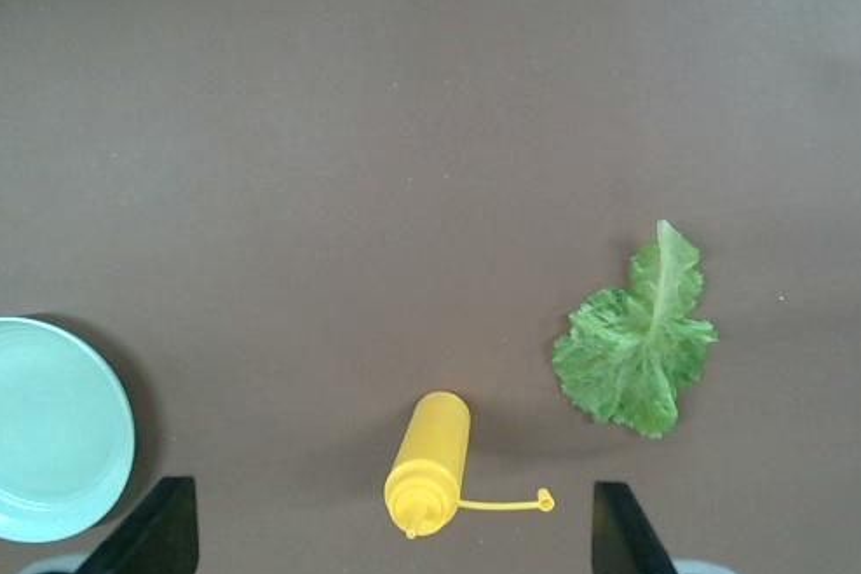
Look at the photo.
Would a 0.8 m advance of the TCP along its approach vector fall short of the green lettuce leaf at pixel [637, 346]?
No.

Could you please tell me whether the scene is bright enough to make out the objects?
Yes, it's adequately lit.

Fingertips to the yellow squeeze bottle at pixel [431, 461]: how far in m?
Something like 0.270 m.

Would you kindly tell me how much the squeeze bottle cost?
I'm sorry, but I can't tell the price of the squeeze bottle from this photo.

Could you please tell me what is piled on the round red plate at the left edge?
The round plate-like item at the left edge is actually pale turquoise, and nothing can be seen on the part in view.

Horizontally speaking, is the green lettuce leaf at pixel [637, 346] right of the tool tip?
Yes.

